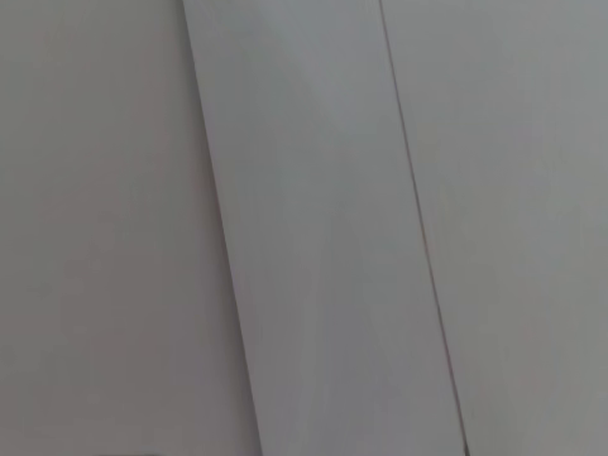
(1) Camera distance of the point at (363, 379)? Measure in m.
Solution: approximately 0.865 m
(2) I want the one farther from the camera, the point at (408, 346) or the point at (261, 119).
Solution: the point at (261, 119)
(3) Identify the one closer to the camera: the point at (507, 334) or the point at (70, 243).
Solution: the point at (507, 334)
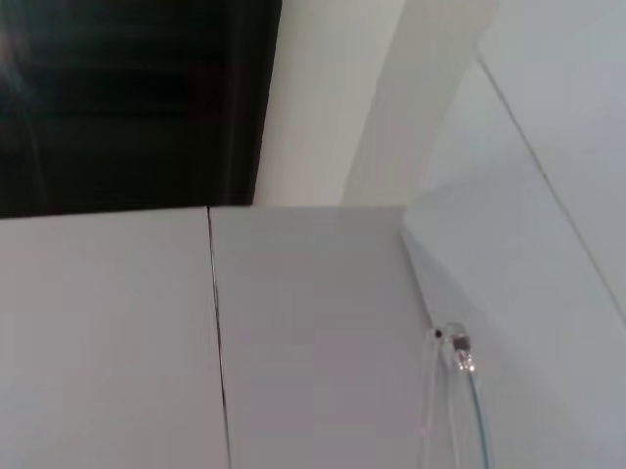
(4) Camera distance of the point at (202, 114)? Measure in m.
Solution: approximately 2.515 m
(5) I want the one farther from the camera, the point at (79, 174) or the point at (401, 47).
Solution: the point at (79, 174)
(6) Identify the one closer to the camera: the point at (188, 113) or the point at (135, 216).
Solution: the point at (135, 216)
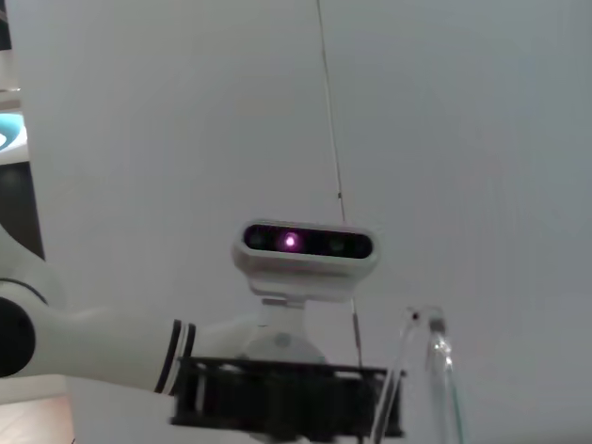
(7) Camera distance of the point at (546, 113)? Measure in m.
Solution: approximately 0.715 m
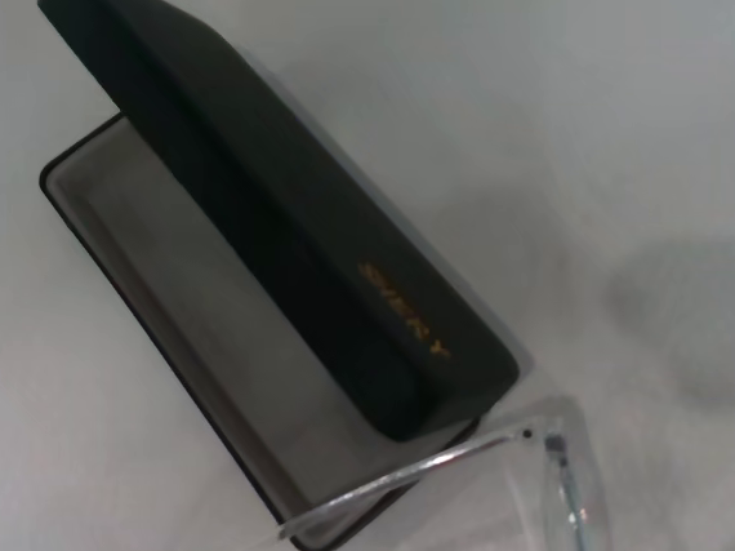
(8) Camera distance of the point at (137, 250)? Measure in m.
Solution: approximately 0.265 m
